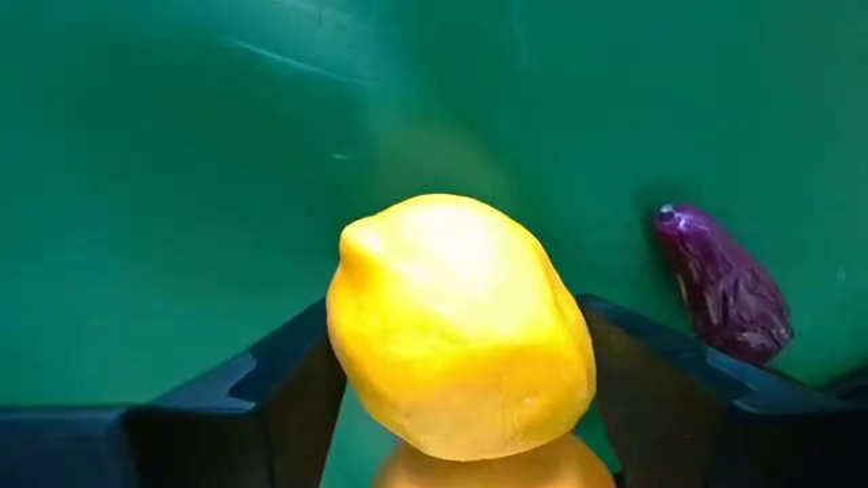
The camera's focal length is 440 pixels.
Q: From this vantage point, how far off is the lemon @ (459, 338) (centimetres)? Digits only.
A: 7.5
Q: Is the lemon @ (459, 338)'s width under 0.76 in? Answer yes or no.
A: No
